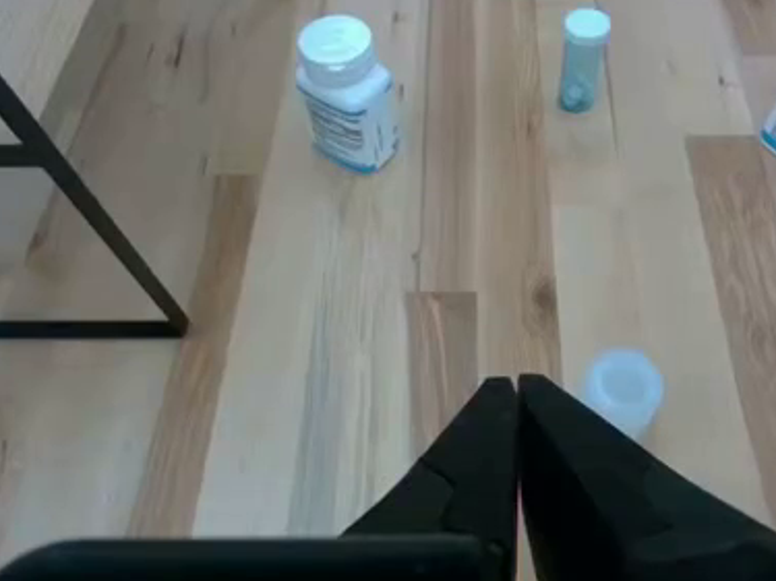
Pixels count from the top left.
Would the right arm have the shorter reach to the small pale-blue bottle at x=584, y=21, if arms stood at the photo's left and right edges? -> yes
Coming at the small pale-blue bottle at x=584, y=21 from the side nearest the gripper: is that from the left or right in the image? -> left
